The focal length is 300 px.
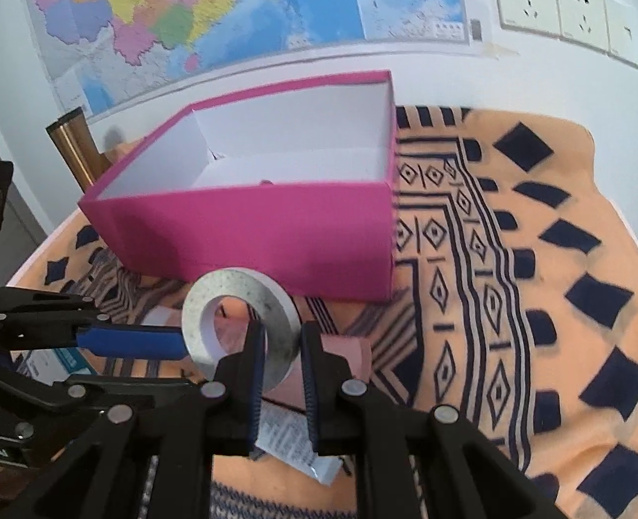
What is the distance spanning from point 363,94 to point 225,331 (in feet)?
0.988

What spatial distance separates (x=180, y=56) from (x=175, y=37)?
0.118 ft

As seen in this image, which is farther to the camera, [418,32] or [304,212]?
[418,32]

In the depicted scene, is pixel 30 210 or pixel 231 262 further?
pixel 30 210

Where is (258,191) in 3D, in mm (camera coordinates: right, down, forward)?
(-34, -39, 168)

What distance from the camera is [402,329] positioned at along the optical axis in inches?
7.97

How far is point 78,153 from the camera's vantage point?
0.406 meters

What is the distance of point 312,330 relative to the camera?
0.109 m

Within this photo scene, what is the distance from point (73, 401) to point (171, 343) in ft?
0.225

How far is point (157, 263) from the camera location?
26.4 cm

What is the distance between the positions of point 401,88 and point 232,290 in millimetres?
348

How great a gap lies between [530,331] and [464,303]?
0.058 meters

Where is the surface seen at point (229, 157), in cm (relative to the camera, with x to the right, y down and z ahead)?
(-13.6, -15.8, 43.8)

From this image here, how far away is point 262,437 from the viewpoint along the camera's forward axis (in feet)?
0.492

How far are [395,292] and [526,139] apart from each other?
10.75 inches

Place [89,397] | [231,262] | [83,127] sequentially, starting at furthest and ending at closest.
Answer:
[83,127] > [231,262] > [89,397]

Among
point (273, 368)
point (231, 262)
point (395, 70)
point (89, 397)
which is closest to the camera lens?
point (89, 397)

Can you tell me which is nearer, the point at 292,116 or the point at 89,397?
the point at 89,397

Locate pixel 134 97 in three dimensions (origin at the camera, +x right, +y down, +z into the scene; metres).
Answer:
(-0.352, -0.321, 0.454)

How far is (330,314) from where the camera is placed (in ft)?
0.733

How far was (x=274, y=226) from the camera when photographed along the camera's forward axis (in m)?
0.188

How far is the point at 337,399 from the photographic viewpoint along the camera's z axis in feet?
0.257

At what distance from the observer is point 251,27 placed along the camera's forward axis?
32.4 cm
